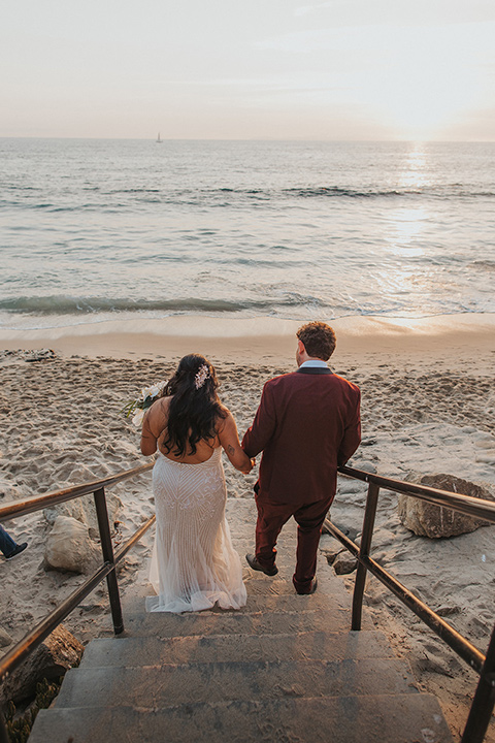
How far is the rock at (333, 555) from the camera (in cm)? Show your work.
Edge pixels: (326, 559), (343, 546)
Physical size ≈ 18.0 cm
Size in pixels = √((343 - 326)² + (559 - 546)²) = 21 px
Focal length ≈ 460 px
Depth = focal length · physical size / size in pixels = 460 · 18.0 / 21 = 394.3 cm
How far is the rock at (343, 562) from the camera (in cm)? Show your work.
Edge pixels: (333, 562), (357, 562)
Physical size ≈ 19.2 cm
Size in pixels = 357 - 333 = 24 px
Depth = focal length · physical size / size in pixels = 460 · 19.2 / 24 = 368.0 cm
